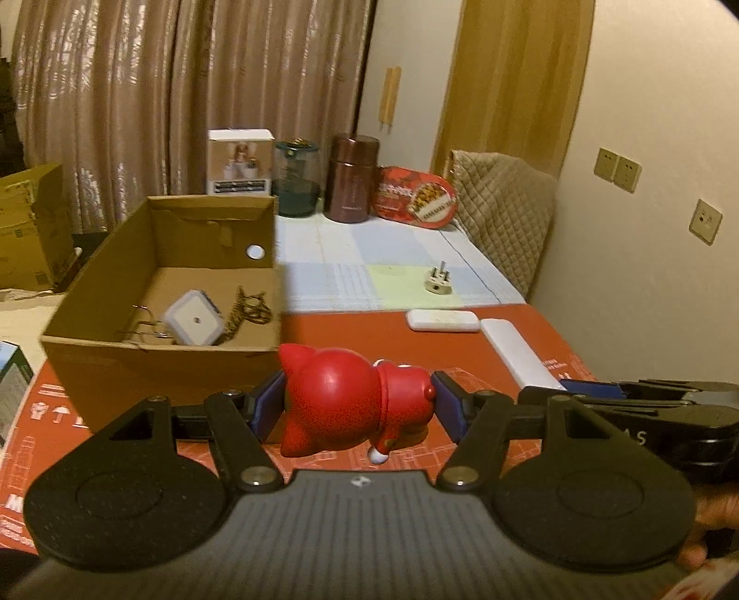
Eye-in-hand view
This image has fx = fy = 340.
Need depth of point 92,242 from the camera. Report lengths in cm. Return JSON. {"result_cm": 131.0}
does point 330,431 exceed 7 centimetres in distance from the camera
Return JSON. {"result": true}
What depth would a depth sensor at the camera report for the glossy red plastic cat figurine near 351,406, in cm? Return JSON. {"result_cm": 12.4}
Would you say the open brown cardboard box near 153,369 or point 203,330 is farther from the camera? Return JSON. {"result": "point 203,330"}
